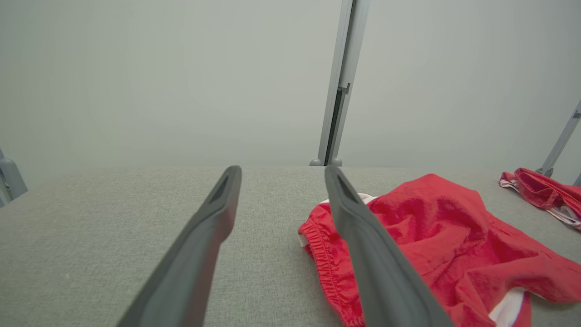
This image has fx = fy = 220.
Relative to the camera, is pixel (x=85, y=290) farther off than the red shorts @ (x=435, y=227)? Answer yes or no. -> No.
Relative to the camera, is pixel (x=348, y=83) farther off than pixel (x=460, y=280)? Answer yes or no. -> Yes.
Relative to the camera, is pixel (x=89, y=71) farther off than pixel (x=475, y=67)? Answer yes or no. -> No.
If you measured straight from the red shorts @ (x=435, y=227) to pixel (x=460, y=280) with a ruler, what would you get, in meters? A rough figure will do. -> 0.06
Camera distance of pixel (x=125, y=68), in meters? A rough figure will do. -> 0.62
